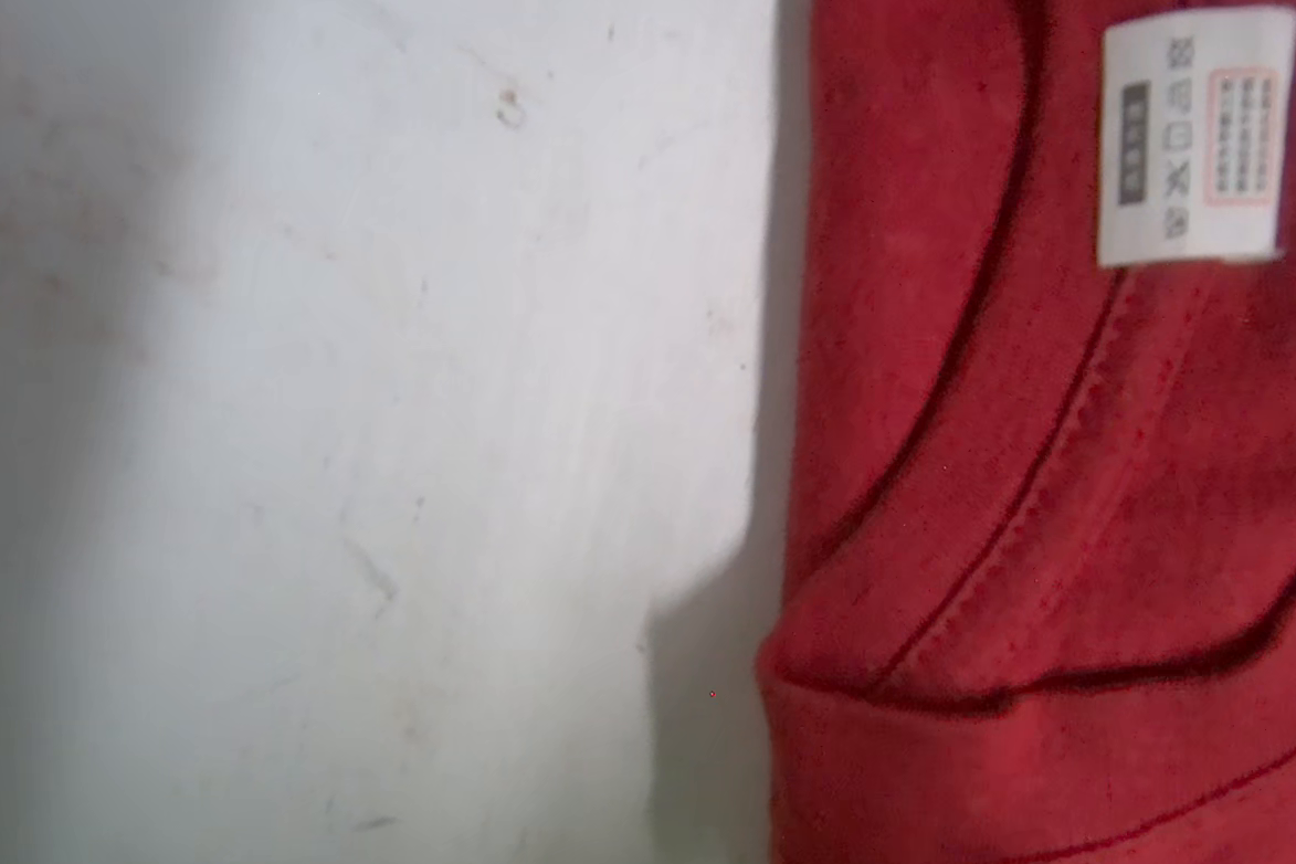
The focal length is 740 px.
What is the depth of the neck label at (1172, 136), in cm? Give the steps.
Actual span ≈ 2.1 cm
Opposite edges: (1100, 135), (1284, 139)
Span in the image = √((1284 - 1100)² + (139 - 135)²) = 184 px
Distance = focal length · actual span / span in the image = 740 · 2.1 / 184 = 8.4 cm
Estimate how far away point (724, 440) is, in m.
0.090
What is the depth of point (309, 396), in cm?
8.3
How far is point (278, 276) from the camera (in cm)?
8.2
